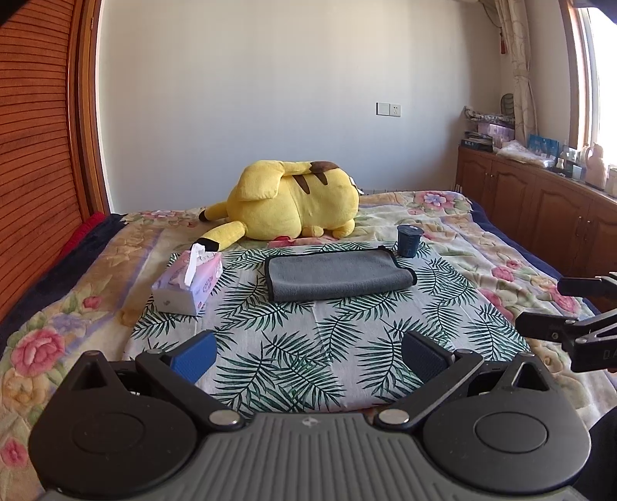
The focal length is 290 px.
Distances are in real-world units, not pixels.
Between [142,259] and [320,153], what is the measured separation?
1.305m

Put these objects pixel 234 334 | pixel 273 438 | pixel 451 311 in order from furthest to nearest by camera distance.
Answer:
pixel 451 311 → pixel 234 334 → pixel 273 438

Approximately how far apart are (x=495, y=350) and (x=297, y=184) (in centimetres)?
62.7

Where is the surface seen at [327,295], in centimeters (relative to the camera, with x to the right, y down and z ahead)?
(2.9, 5.0, 50.3)

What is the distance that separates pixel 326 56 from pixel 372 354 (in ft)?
5.455

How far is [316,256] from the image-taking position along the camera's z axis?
641mm

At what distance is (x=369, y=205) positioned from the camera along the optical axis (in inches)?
40.65

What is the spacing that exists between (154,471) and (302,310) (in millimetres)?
440

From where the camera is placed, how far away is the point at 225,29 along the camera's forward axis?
3.849ft

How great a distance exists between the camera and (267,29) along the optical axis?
1215 mm

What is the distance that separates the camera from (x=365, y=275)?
1.841 feet

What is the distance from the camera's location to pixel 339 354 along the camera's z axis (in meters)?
0.388

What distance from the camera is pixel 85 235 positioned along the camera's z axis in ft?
2.131

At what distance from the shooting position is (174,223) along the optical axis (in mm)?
863

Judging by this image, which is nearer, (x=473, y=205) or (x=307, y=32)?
(x=473, y=205)

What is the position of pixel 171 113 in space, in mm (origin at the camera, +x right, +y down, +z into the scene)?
(-826, -911, 1375)

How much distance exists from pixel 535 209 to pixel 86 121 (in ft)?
8.359

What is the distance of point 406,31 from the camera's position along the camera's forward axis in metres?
1.283

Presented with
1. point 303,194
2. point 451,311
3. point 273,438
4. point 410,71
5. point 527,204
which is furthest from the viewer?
point 410,71

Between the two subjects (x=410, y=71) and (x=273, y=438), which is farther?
(x=410, y=71)

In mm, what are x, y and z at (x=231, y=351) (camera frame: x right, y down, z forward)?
(-112, 118, 378)

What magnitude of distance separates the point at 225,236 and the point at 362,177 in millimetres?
1288

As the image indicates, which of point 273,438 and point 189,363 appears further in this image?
point 189,363
